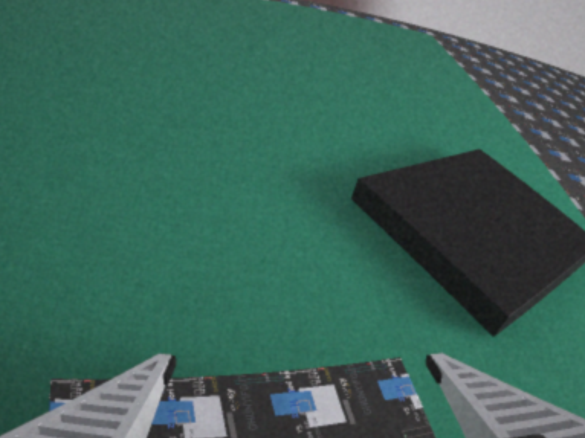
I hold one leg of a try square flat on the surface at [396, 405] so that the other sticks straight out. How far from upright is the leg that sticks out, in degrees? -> 0°
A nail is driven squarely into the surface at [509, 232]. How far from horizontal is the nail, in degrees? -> 90°
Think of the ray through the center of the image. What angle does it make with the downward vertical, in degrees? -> 52°
